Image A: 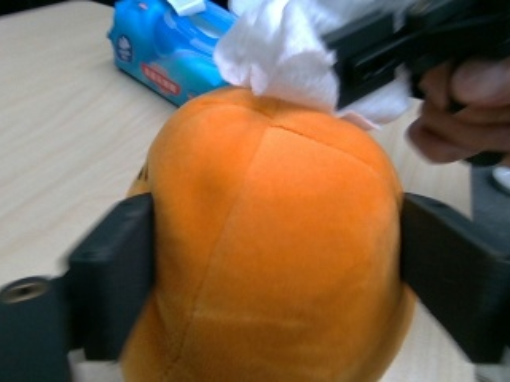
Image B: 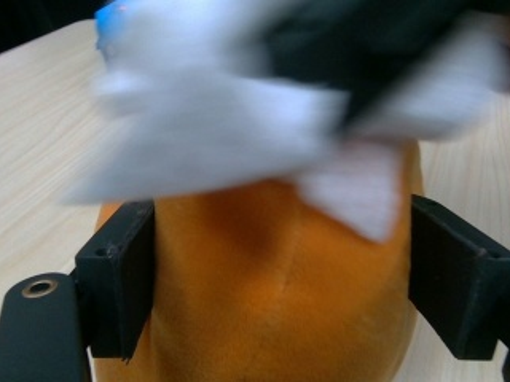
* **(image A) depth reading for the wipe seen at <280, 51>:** 10 cm
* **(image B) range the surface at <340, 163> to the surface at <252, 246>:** 2 cm
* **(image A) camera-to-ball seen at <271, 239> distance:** 8 cm
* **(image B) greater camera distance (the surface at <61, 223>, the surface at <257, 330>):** the surface at <61, 223>
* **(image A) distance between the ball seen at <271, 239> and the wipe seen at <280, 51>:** 5 cm
